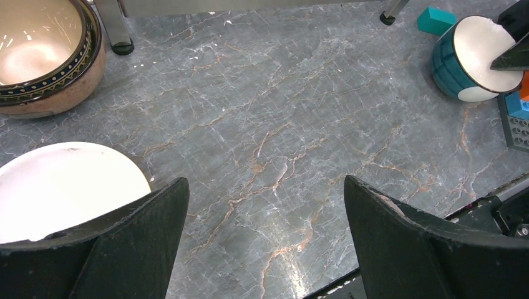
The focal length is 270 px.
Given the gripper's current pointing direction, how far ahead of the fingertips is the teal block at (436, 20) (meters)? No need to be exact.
0.33 meters.
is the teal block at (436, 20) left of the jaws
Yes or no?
No.
